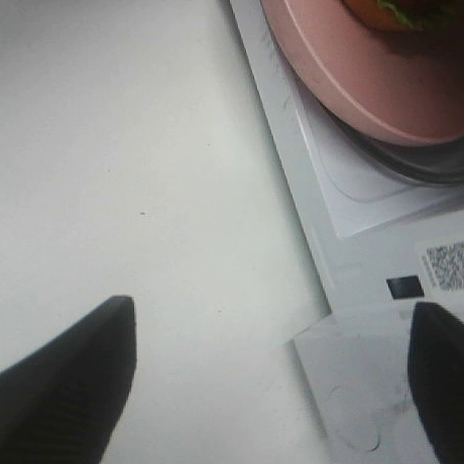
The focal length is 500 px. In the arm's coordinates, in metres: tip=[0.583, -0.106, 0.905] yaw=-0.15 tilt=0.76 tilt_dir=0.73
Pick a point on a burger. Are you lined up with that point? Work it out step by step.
Burger: at (403, 5)
Spot straight below the gripper: (106, 320)
Gap right in the image ≈ 0.162 m
Gap up in the image ≈ 0.199 m
Image right, in the arm's axes = (cos(yaw), sin(yaw)) = (cos(-0.15), sin(-0.15)) = (0.989, -0.149)
Image up, in the arm's axes = (-sin(yaw), cos(yaw)) = (0.149, 0.989)
Move = gap right · image right + gap up · image up = 0.162 · (0.989, -0.149) + 0.199 · (0.149, 0.989) = (0.190, 0.173) m
New position = tip + move = (0.583, -0.106) + (0.190, 0.173) = (0.773, 0.067) m
Length of the move = √(0.190² + 0.173²) = 0.257 m
Lined up (within 0.02 m)? 0.257 ≥ 0.02, so no
